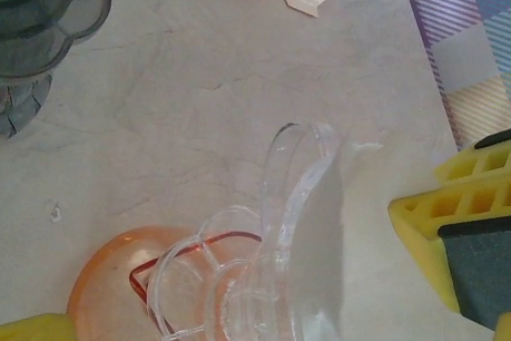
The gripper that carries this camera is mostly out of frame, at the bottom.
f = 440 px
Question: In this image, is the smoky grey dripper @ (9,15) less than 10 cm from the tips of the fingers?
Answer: no

